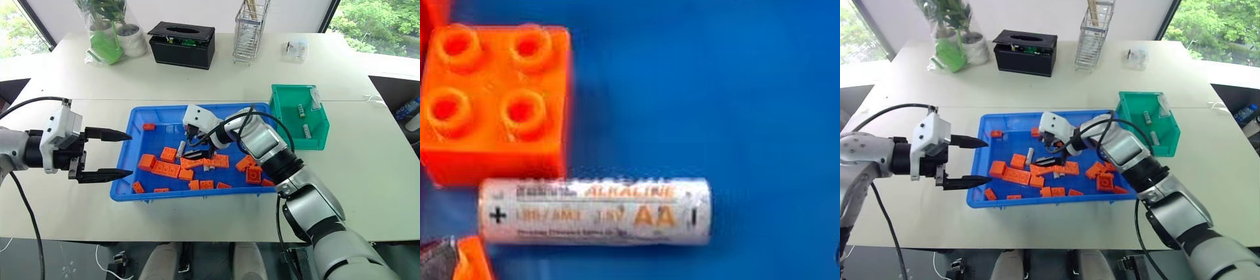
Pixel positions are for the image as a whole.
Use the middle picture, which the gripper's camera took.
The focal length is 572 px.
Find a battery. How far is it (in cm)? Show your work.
Pixel: (595, 212)
Edge pixels: (478, 212), (710, 212)
Size in pixels = 710 - 478 = 232 px
True size ≈ 4.9 cm
Distance = focal length * true size / size in pixels = 572 * 4.9 / 232 = 12.1 cm
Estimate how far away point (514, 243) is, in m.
0.125
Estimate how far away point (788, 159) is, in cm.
13.3
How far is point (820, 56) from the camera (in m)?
0.142
